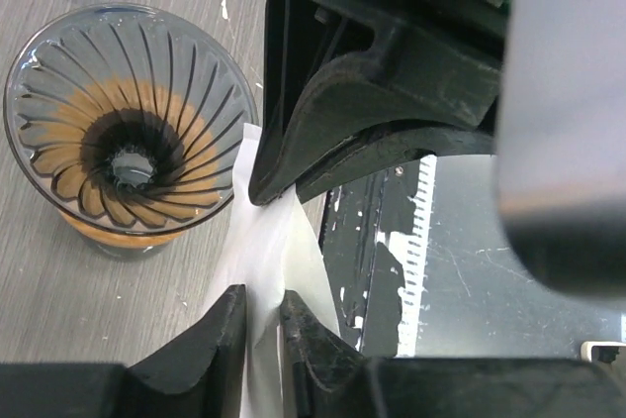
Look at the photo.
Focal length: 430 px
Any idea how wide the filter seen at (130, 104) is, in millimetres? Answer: ~109 millimetres
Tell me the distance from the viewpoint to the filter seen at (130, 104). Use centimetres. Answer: ~23.8 centimetres
